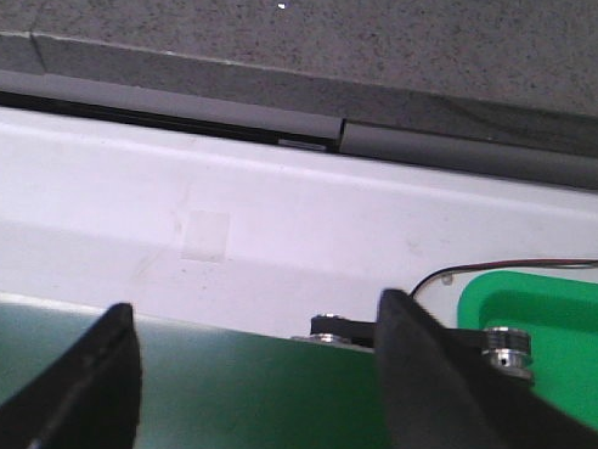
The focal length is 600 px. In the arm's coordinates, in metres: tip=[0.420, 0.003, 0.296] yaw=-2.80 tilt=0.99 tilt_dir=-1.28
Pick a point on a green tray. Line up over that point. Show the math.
Green tray: at (586, 326)
Where the gripper would land: below the image
Error right in the image ≈ 0.229 m
Error up in the image ≈ 0.109 m
Image right, in the arm's axes = (cos(yaw), sin(yaw)) = (cos(-2.80), sin(-2.80)) = (-0.942, -0.335)
Image up, in the arm's axes = (-sin(yaw), cos(yaw)) = (0.335, -0.942)
Move = error right * image right + error up * image up = 0.229 * (-0.942, -0.335) + 0.109 * (0.335, -0.942) = (-0.179, -0.179) m
Goal = tip + move = (0.420, 0.003) + (-0.179, -0.179) = (0.241, -0.176) m
Distance to move = sqrt((-0.179)^2 + (-0.179)^2) = 0.253 m
Lined up to begin with (within 0.02 m)? 0.253 >= 0.02, so no
